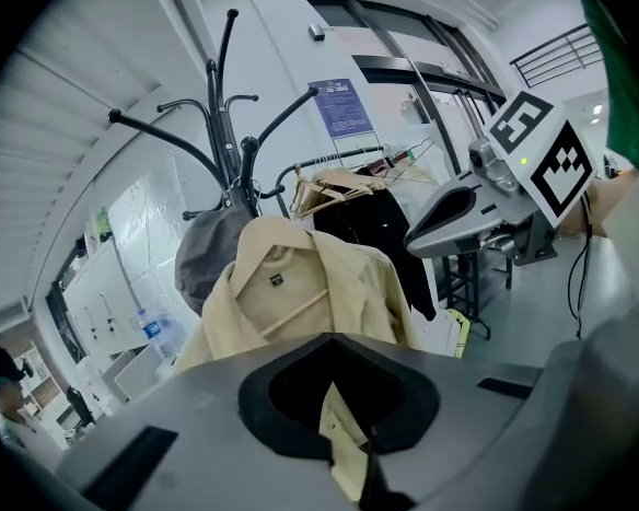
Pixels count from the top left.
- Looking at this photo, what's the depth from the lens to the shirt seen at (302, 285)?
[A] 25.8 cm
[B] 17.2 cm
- [A] 25.8 cm
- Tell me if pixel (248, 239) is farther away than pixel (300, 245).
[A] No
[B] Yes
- [A] No
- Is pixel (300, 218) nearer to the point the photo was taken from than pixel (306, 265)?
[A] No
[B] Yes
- [A] No
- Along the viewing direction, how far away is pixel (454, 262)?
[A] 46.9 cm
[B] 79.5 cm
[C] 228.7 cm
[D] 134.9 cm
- [D] 134.9 cm
